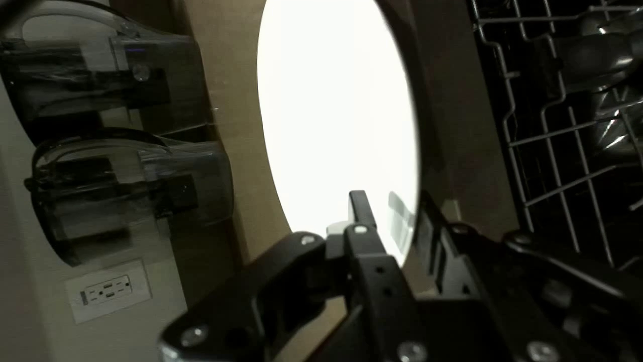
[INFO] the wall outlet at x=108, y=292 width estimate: 79 mm
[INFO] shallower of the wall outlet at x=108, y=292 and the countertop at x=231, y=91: the countertop
